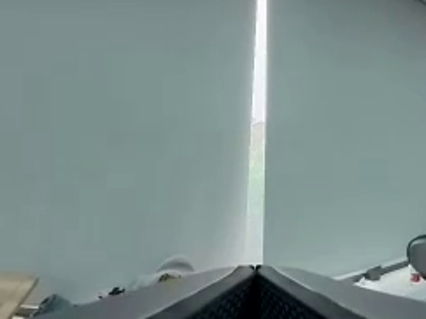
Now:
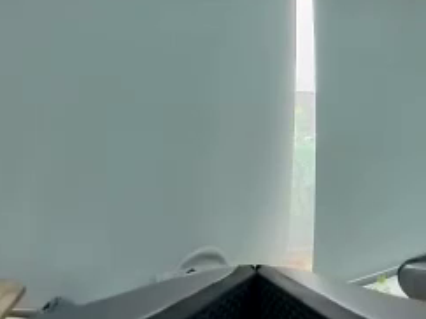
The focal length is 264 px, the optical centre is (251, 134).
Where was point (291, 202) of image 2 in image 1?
[246, 221]
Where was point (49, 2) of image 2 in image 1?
[61, 56]
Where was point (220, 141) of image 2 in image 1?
[190, 172]
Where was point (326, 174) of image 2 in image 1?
[273, 199]
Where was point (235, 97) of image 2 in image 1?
[203, 138]
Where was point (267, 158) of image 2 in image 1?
[226, 186]
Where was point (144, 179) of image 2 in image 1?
[131, 200]
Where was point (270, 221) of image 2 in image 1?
[229, 236]
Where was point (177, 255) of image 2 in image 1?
[154, 261]
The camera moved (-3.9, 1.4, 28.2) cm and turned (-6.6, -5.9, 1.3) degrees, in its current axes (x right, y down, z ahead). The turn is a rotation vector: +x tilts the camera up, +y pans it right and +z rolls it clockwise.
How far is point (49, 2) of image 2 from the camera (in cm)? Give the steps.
In image 1: (61, 56)
Lens distortion: too large to triangulate
Estimated depth ≈ 68.4 cm
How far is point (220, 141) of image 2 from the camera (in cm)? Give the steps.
In image 1: (190, 172)
Lens distortion: small
Without the rotation = (190, 172) rotated by (6.6, 5.9, -1.3) degrees = (219, 142)
Parallax in x = 219 - 220 = -1 px, too small to triangulate
Estimated depth ≈ 86.8 cm
